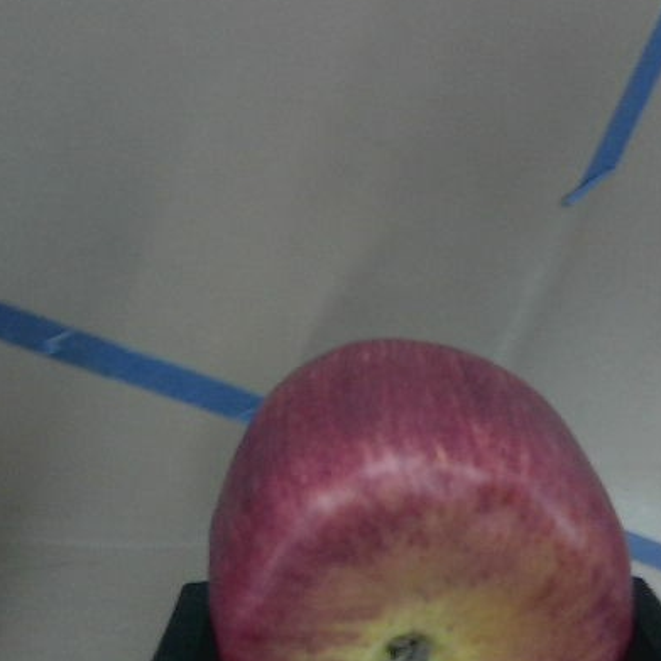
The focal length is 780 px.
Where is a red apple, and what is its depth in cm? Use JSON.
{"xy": [421, 567], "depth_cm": 12.3}
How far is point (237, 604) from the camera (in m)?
0.13
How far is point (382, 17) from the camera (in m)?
0.23
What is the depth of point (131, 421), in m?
0.23
